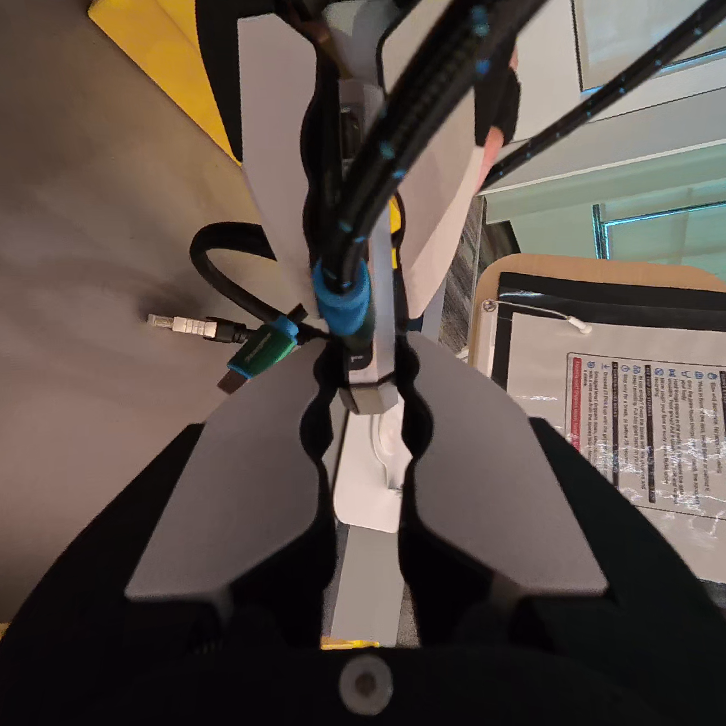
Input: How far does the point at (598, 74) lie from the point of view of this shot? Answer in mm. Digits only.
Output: 2896
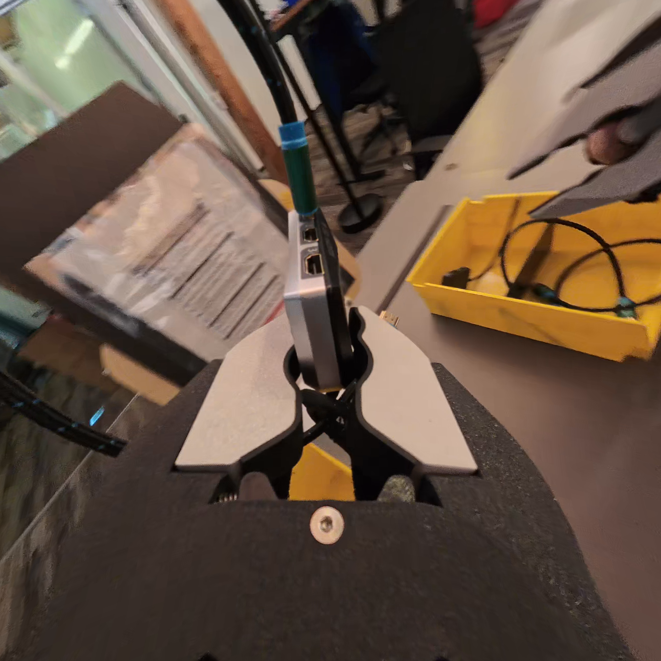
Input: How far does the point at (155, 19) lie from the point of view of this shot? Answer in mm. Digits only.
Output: 3218
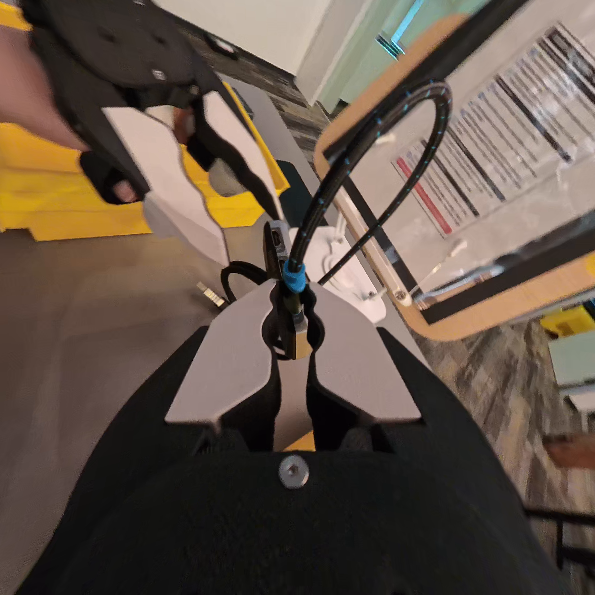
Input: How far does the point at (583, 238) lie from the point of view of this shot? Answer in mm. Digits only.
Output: 244
